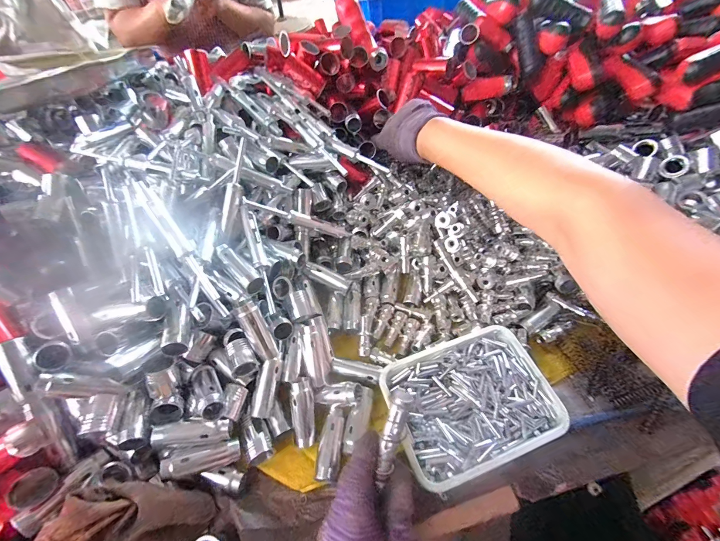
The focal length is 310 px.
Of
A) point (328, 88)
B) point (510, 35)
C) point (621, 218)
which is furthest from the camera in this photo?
point (510, 35)

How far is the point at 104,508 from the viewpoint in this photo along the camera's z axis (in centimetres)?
25.5

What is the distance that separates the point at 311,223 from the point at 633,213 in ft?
1.091

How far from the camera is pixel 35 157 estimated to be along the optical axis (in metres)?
0.402

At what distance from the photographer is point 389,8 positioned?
702 millimetres

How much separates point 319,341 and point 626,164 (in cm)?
52.9

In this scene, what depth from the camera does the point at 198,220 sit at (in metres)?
0.380

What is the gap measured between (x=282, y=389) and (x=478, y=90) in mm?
562

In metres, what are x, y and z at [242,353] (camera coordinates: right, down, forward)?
(-0.129, 0.091, 0.336)

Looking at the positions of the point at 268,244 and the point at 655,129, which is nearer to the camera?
the point at 268,244

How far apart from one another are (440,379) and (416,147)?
292 millimetres

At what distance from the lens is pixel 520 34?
0.544 metres

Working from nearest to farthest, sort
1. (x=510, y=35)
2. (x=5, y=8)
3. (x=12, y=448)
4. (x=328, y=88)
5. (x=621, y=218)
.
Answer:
(x=621, y=218) < (x=12, y=448) < (x=328, y=88) < (x=510, y=35) < (x=5, y=8)

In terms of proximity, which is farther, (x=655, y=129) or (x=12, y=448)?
(x=655, y=129)

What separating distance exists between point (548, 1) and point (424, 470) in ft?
2.395

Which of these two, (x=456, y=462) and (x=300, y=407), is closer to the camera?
(x=456, y=462)

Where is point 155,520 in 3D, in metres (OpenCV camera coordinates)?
(-0.173, 0.210, 0.258)

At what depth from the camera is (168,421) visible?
309 mm

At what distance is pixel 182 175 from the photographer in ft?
1.208

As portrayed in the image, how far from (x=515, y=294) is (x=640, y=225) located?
22.4 cm

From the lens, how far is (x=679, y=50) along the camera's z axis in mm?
485

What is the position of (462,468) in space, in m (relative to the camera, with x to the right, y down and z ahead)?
(0.099, 0.193, 0.297)

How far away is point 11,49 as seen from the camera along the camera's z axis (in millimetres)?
1135
